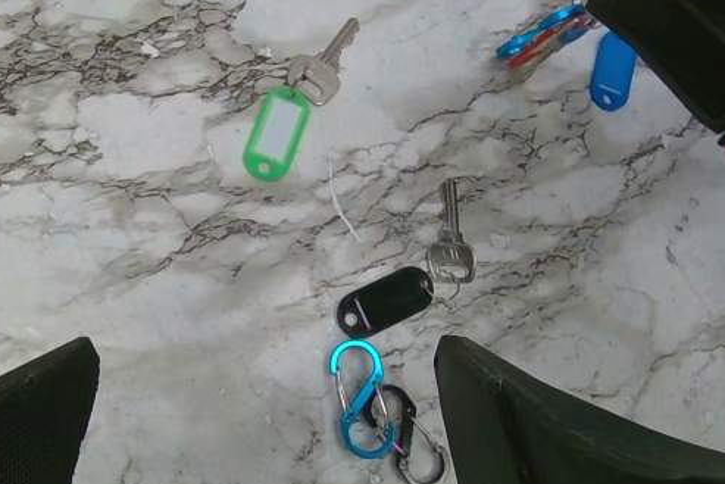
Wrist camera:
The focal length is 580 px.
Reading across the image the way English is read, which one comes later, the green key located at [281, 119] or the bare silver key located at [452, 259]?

The bare silver key.

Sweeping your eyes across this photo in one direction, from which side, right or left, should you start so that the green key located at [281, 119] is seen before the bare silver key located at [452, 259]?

Left.

